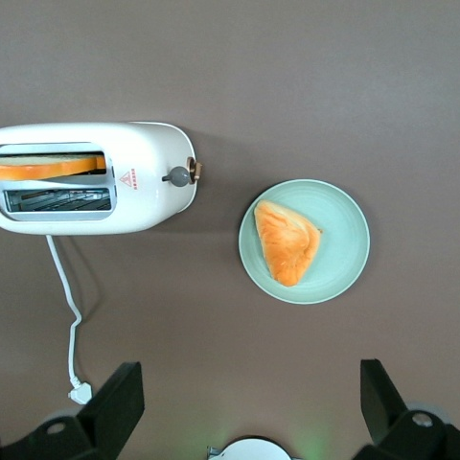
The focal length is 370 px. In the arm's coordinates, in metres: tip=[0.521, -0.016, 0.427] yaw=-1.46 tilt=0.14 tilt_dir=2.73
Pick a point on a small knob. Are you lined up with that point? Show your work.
Small knob: at (180, 174)
Spot straight below the gripper: (291, 197)
Error right in the picture ≈ -0.124 m
Error up in the picture ≈ 0.050 m
Picture right, in the arm's axes = (cos(yaw), sin(yaw)) = (cos(-1.46), sin(-1.46)) = (0.111, -0.994)
Picture up, in the arm's axes = (-sin(yaw), cos(yaw)) = (0.994, 0.111)
Move = error right × picture right + error up × picture up = -0.124 × (0.111, -0.994) + 0.050 × (0.994, 0.111) = (0.036, 0.129) m
New position = tip + move = (0.521, -0.016) + (0.036, 0.129) = (0.557, 0.113) m
Length of the move = √(0.036² + 0.129²) = 0.134 m
Lined up (within 0.02 m)? 0.134 ≥ 0.02, so no
